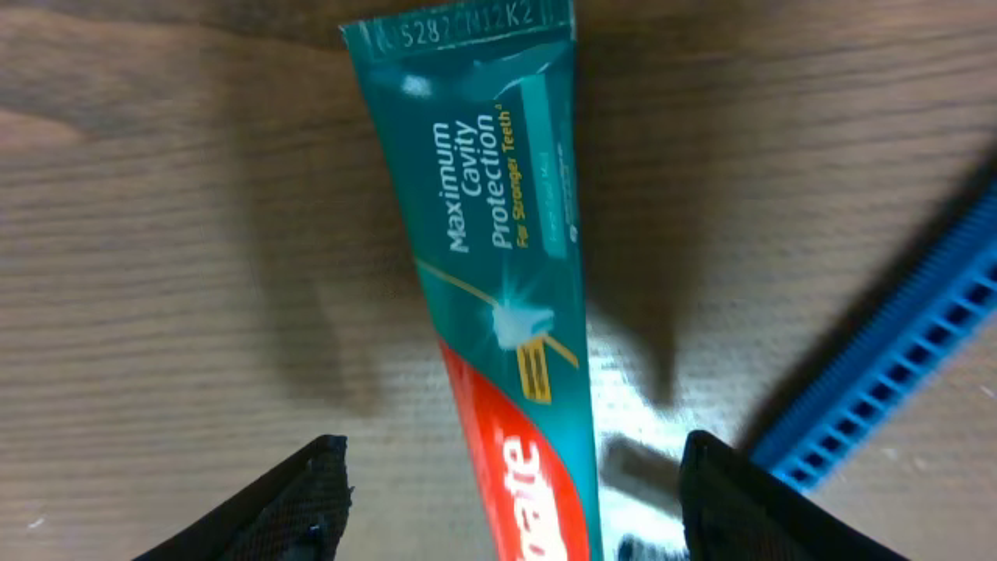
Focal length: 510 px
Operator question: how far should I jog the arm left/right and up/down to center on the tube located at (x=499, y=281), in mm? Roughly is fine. right: 1 mm, then up: 37 mm
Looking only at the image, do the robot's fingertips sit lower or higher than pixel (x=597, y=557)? higher
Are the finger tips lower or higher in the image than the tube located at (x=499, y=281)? lower
